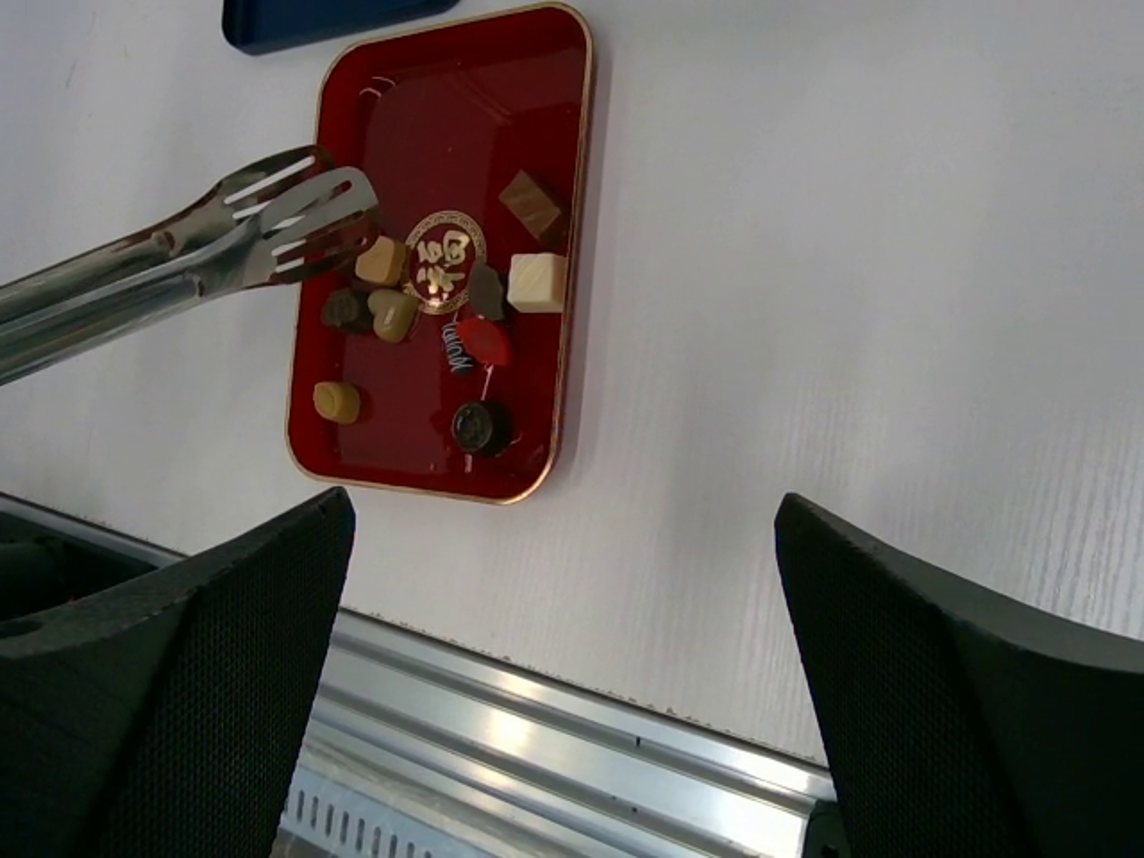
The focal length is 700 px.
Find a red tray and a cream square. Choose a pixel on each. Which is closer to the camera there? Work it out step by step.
Red tray: at (447, 108), depth ≈ 37.5 cm
Cream square: at (538, 276), depth ≈ 32.7 cm
Compare the depths: 32.7 < 37.5
Closer to the camera: cream square
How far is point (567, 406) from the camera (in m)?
0.335
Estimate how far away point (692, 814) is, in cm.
29.8
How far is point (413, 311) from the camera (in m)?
0.373
